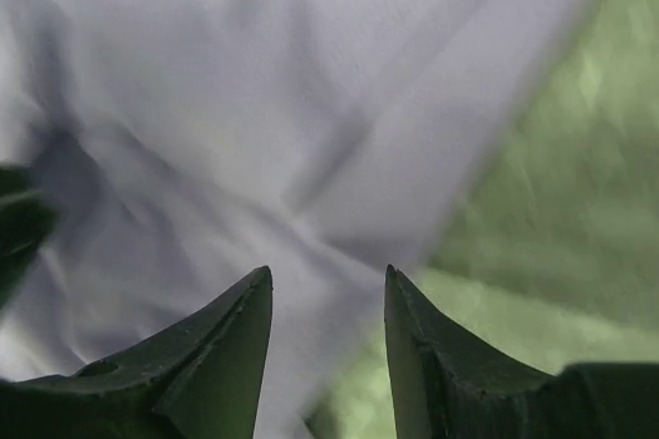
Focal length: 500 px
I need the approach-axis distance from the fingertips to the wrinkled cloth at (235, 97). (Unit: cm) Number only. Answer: 5.1
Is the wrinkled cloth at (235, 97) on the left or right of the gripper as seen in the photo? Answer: left
